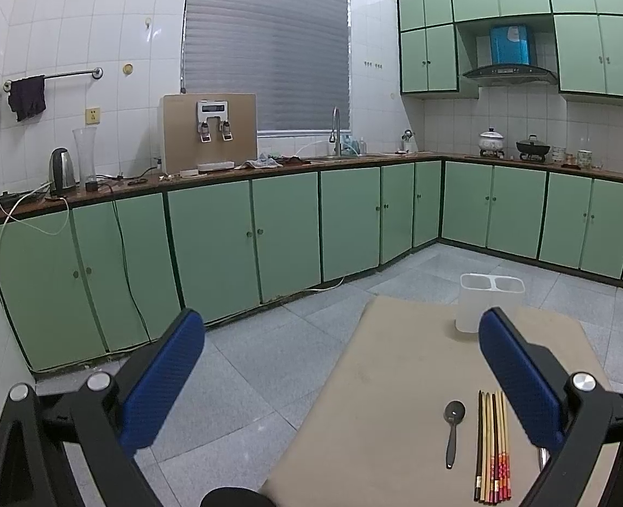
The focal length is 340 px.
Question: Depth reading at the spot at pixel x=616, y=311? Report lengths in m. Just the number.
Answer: 1.41

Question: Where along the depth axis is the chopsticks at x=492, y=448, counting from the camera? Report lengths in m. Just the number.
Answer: 0.40

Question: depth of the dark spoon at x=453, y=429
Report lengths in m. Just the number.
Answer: 0.46

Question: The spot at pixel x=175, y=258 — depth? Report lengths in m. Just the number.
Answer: 1.49

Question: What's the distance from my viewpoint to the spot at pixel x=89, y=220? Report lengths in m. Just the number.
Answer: 1.19

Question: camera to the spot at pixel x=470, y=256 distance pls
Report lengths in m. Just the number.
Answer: 2.54

